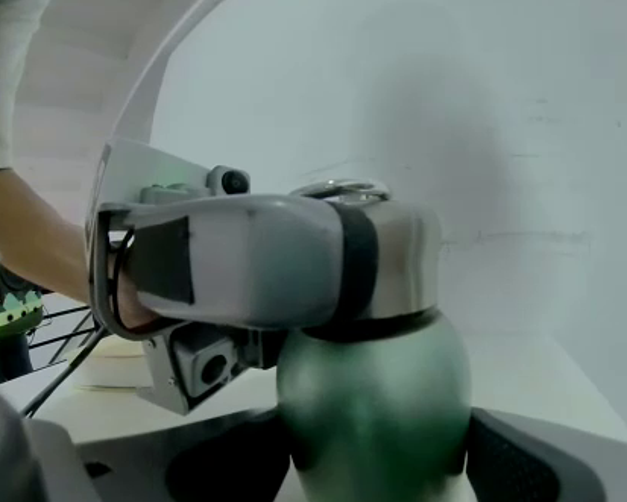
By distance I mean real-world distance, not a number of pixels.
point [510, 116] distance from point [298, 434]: 42.9 cm
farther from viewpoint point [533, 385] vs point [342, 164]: point [342, 164]
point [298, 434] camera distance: 7.8 cm
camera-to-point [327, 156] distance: 42.2 cm
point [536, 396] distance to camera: 10.8 cm
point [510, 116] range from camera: 23.9 cm
